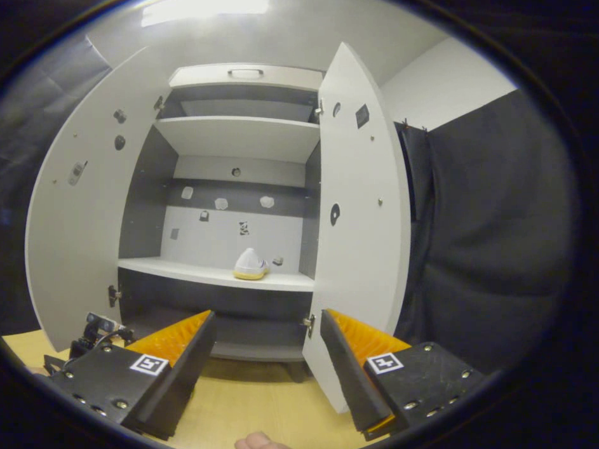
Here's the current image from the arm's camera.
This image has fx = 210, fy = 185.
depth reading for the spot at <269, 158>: 0.764 m.
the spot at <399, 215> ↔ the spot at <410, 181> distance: 0.953 m.
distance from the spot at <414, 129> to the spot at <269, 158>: 0.998 m.
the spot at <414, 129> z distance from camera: 1.026 m.
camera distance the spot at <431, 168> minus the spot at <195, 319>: 0.880 m.
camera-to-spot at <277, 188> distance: 0.748 m.
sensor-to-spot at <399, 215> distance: 0.209 m.
